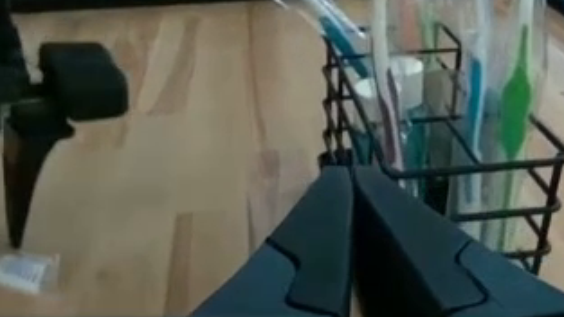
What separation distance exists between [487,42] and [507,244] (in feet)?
0.314

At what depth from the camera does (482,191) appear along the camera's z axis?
24.7 cm

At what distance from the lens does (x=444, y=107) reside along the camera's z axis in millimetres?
248

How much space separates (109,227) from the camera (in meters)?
0.361

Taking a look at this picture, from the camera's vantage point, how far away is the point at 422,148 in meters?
0.258

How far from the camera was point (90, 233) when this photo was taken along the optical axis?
0.358 meters

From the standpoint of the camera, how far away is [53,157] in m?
0.427

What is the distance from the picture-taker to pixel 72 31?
64.0 cm

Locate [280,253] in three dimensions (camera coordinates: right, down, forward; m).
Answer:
(0.000, 0.011, 0.073)

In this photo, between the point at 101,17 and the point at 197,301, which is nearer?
the point at 197,301

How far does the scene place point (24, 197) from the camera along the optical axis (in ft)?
1.060

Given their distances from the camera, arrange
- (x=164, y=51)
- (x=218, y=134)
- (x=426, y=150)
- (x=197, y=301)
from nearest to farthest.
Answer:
(x=426, y=150), (x=197, y=301), (x=218, y=134), (x=164, y=51)

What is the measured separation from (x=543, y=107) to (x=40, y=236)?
1.238 ft

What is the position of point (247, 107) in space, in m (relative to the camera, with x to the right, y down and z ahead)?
(-0.028, -0.043, 0.480)

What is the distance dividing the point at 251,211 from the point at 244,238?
0.025m

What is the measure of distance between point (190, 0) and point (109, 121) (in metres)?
0.291

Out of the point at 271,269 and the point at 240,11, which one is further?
the point at 240,11
